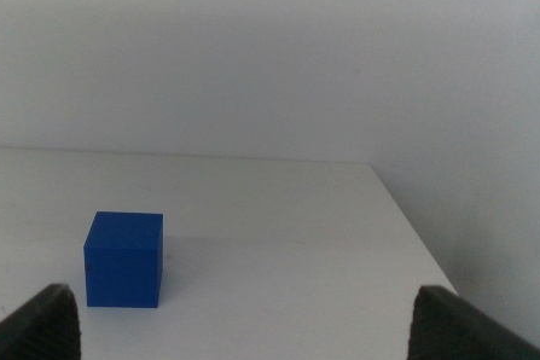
In this wrist-cam shot, is the blue cube right of the fingers? (Y/N)
Answer: N.
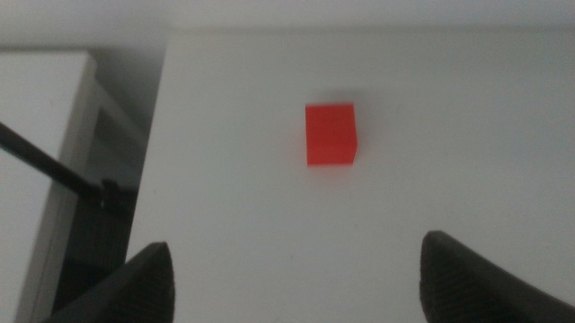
In this wrist-cam shot, is the red cube right of the fingers? (Y/N)
Answer: Y.
